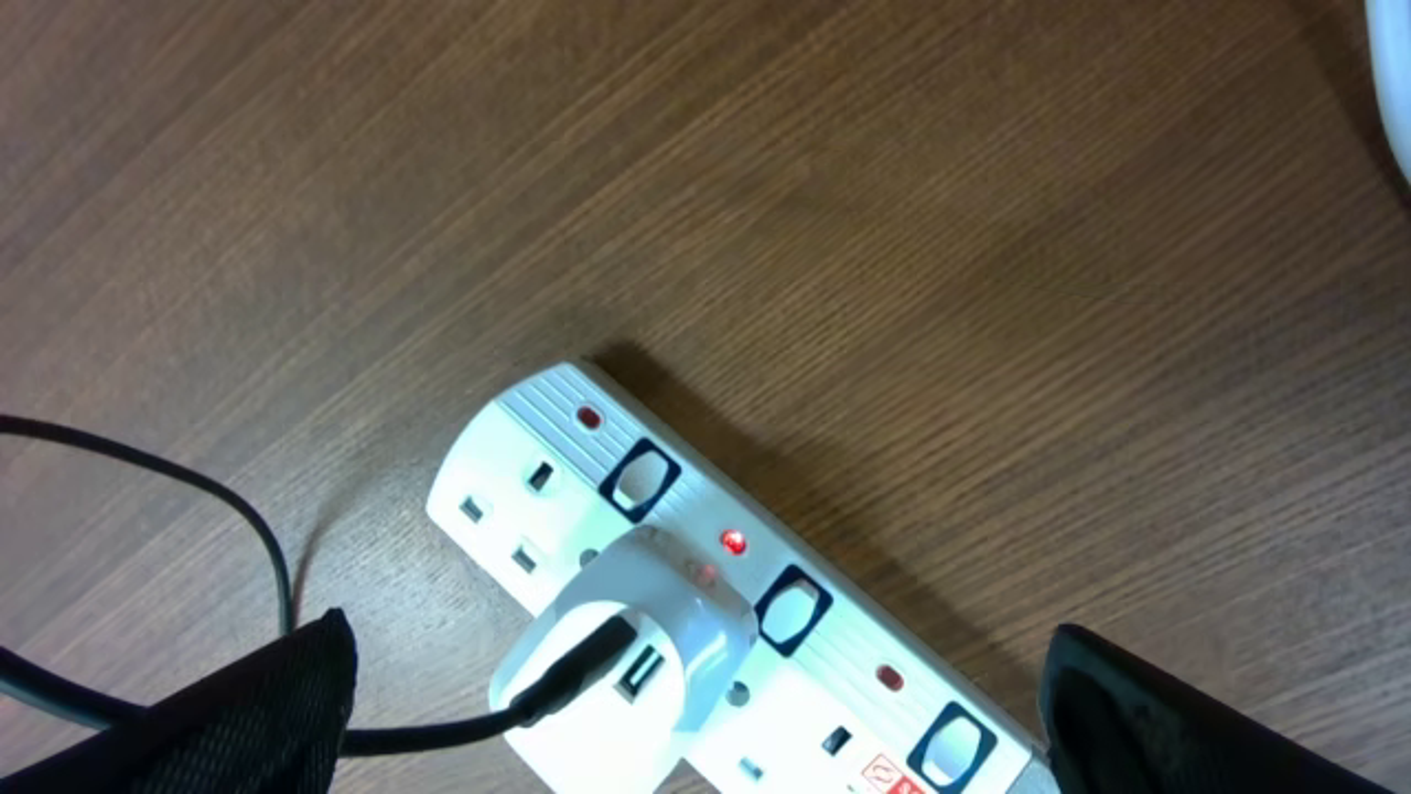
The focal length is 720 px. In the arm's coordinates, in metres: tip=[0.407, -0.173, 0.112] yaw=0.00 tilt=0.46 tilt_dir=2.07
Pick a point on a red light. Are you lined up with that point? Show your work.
Red light: pixel (733, 539)
Where the gripper would land: (796, 503)
Error right in the picture ≈ -0.015 m
Error up in the picture ≈ -0.007 m
Picture right, in the arm's axes = (cos(yaw), sin(yaw)) = (cos(0.00), sin(0.00)) = (1.000, 0.000)
Picture up, in the arm's axes = (-sin(yaw), cos(yaw)) = (0.000, 1.000)
Move = error right × picture right + error up × picture up = -0.015 × (1.000, 0.000) + (-0.007) × (0.000, 1.000) = (-0.015, -0.007) m
Target = tip + move = (0.407, -0.173) + (-0.015, -0.007) = (0.392, -0.180) m
Length of the move = √((-0.015)² + (-0.007)²) = 0.017 m
Lined up (within 0.02 m)? 0.017 < 0.02, so yes
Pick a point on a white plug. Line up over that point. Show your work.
White plug: pixel (609, 746)
Where the gripper would land: (796, 503)
Error right in the picture ≈ -0.037 m
Error up in the picture ≈ -0.049 m
Picture right, in the arm's axes = (cos(yaw), sin(yaw)) = (cos(0.00), sin(0.00)) = (1.000, 0.000)
Picture up, in the arm's axes = (-sin(yaw), cos(yaw)) = (0.000, 1.000)
Move = error right × picture right + error up × picture up = -0.037 × (1.000, 0.000) + (-0.049) × (0.000, 1.000) = (-0.037, -0.049) m
Target = tip + move = (0.407, -0.173) + (-0.037, -0.049) = (0.370, -0.222) m
Length of the move = √((-0.037)² + (-0.049)²) = 0.061 m
Lined up before moving (within 0.02 m)? 0.061 ≥ 0.02, so no
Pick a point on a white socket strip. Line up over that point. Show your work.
White socket strip: pixel (865, 720)
Where the gripper would land: (796, 503)
Error right in the picture ≈ 0.021 m
Error up in the picture ≈ -0.052 m
Picture right, in the arm's axes = (cos(yaw), sin(yaw)) = (cos(0.00), sin(0.00)) = (1.000, 0.000)
Picture up, in the arm's axes = (-sin(yaw), cos(yaw)) = (0.000, 1.000)
Move = error right × picture right + error up × picture up = 0.021 × (1.000, 0.000) + (-0.052) × (0.000, 1.000) = (0.021, -0.052) m
Target = tip + move = (0.407, -0.173) + (0.021, -0.052) = (0.428, -0.225) m
Length of the move = √(0.021² + (-0.052)²) = 0.056 m
Lined up before moving (within 0.02 m)? 0.056 ≥ 0.02, so no
